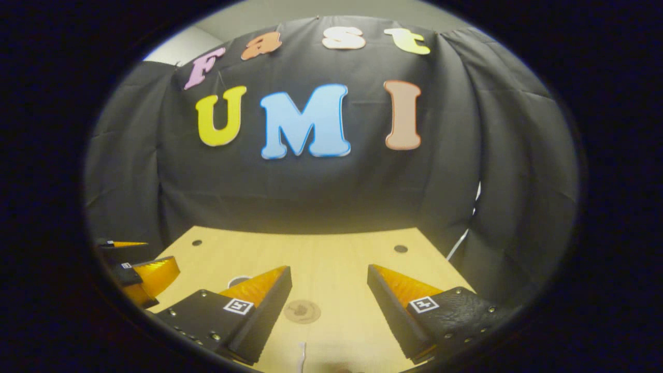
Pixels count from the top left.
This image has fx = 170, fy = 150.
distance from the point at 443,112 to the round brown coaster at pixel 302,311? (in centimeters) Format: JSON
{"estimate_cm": 84}
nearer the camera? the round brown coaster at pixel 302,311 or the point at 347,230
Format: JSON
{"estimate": "round brown coaster at pixel 302,311"}
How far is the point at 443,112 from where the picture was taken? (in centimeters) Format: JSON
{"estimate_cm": 47}
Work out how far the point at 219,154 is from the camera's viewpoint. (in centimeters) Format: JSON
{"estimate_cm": 58}
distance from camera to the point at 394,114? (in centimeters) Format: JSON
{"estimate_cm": 51}
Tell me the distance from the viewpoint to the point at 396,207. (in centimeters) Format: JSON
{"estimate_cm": 66}
